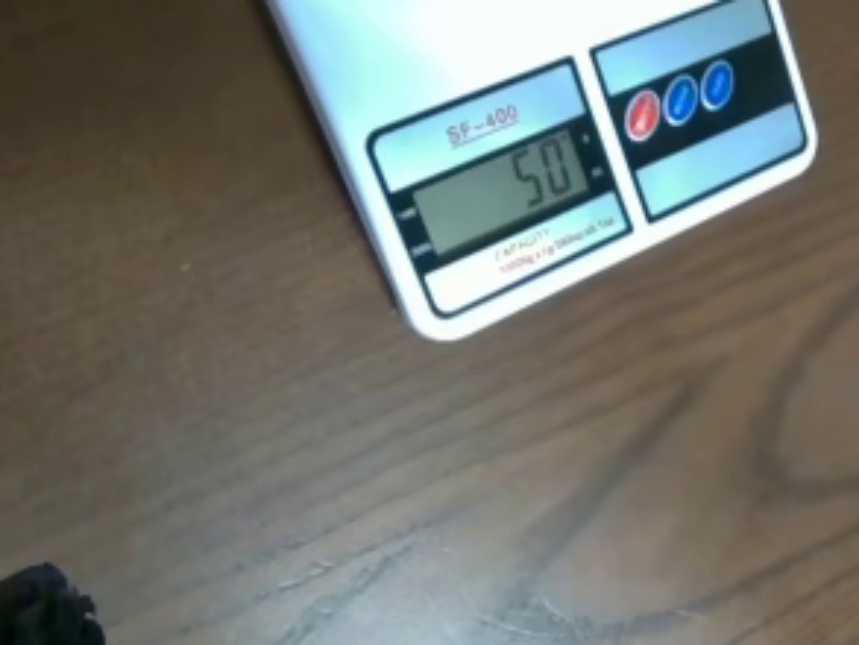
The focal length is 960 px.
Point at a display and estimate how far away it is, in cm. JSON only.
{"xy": [526, 180], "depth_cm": 27.5}
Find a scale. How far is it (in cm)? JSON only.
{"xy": [526, 7], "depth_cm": 27.1}
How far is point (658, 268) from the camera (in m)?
0.310
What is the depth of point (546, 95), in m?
0.275
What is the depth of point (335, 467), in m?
0.268
